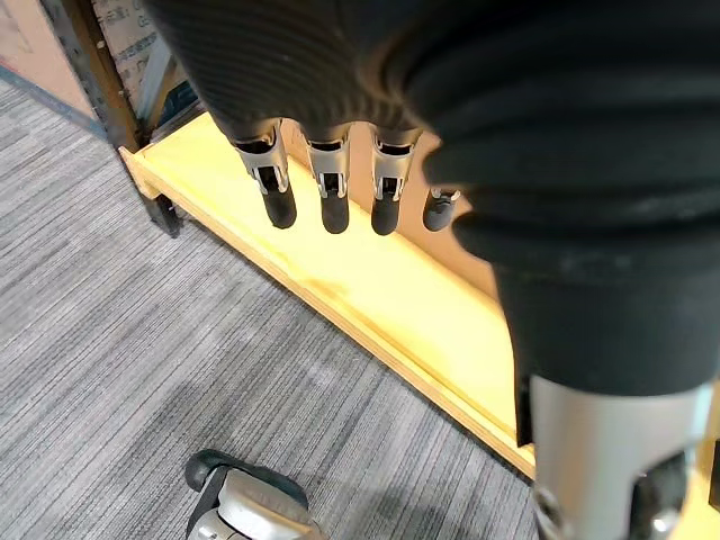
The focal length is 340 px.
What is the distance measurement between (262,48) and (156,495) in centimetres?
60.4

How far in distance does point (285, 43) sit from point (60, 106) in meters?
0.828

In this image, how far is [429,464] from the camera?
0.585 meters

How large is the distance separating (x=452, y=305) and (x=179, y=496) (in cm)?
47.1

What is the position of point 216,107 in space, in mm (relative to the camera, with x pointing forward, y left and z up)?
(88, 40, 45)

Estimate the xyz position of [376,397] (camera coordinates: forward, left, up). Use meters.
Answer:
(0.600, -0.011, -0.205)

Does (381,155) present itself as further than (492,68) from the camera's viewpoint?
Yes

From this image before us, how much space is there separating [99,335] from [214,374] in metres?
0.180

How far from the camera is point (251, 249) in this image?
435mm

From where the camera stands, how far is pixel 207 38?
0.205 ft

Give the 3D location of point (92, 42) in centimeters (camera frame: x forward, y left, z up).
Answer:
(32.9, 27.3, 23.5)

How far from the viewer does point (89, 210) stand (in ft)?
1.921

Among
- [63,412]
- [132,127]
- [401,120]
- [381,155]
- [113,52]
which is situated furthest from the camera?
[63,412]

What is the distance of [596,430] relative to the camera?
5.0cm

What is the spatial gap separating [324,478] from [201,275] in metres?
0.395

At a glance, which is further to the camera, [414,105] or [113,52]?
[113,52]

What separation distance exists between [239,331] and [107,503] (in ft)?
0.922

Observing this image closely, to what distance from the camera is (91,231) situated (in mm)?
574

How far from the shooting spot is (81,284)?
1.777 feet

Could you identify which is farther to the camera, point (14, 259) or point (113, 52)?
point (14, 259)

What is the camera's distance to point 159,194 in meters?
0.507

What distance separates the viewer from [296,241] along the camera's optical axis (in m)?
0.443

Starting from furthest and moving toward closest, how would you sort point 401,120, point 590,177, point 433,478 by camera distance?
point 433,478 > point 401,120 > point 590,177
